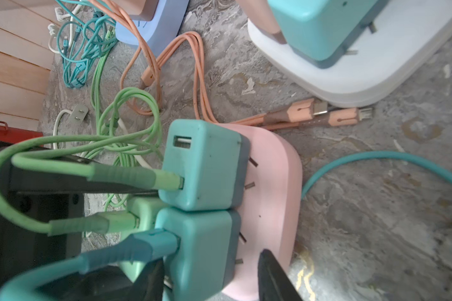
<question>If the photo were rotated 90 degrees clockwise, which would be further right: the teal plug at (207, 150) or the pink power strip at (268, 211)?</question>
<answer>the teal plug</answer>
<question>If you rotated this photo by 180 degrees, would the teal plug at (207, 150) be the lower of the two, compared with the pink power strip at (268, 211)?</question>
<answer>yes</answer>
